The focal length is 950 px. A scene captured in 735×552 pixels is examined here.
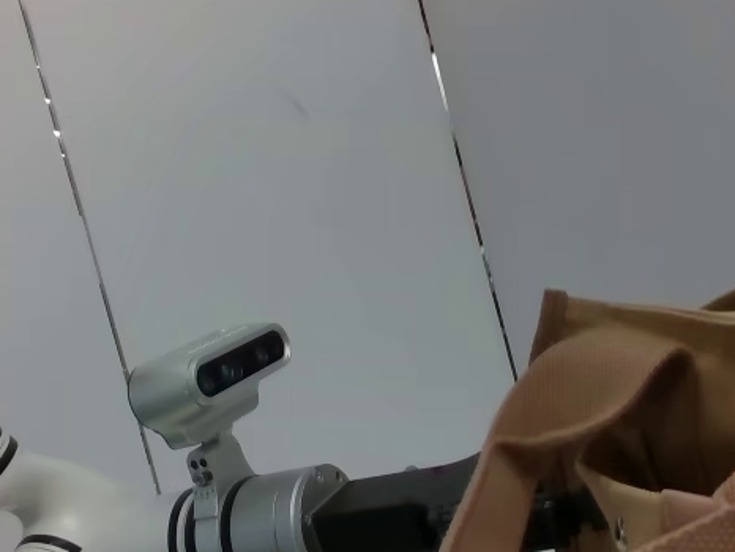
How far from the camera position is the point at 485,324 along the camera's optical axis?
104.3cm

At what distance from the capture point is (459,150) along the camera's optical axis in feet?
3.412

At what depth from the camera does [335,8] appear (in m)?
0.985

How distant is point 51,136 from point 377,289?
0.353m

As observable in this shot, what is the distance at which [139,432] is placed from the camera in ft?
2.898

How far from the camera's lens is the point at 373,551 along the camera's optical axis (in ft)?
1.522

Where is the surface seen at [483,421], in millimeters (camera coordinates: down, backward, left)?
(158, -1037, -126)

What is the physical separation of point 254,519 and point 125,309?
44.1 centimetres

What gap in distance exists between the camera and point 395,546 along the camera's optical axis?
1.502 ft

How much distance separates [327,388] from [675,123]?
41.3 cm

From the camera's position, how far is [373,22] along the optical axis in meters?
1.001

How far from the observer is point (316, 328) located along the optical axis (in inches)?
37.85

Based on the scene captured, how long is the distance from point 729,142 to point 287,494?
0.456 m

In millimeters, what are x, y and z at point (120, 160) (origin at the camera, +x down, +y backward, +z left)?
(-108, -887, 230)

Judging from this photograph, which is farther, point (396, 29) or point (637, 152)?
point (396, 29)

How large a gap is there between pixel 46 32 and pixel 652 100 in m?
0.530

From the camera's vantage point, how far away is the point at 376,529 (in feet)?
1.507

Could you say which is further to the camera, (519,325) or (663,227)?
(519,325)

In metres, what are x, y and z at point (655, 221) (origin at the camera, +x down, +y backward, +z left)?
(-0.046, -0.824, -0.243)

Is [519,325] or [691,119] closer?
[691,119]

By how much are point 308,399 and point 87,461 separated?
0.222 metres
